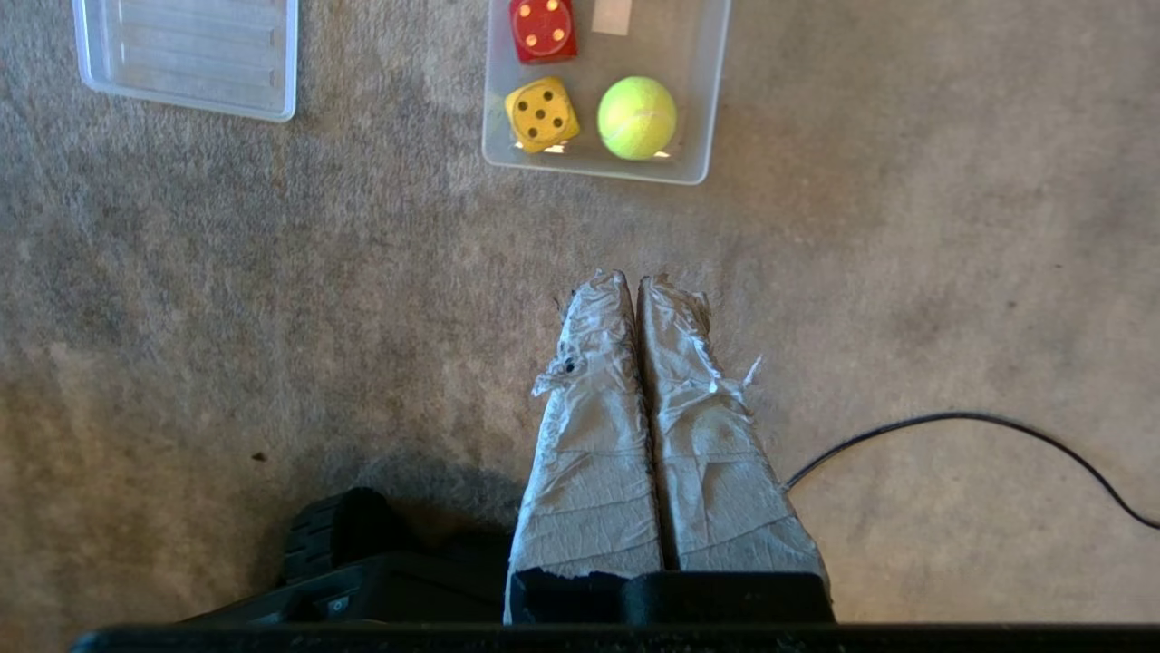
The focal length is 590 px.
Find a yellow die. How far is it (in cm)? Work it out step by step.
Location: (541, 114)
Edges: (528, 84), (553, 144)
Size in the image = √((553 - 528)² + (144 - 84)²) = 65 px
Physical size ≈ 5.2 cm
Depth = focal length · physical size / size in the image = 590 · 5.2 / 65 = 47.2 cm
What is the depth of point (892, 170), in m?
0.541
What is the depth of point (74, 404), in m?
0.627
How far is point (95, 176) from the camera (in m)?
0.555
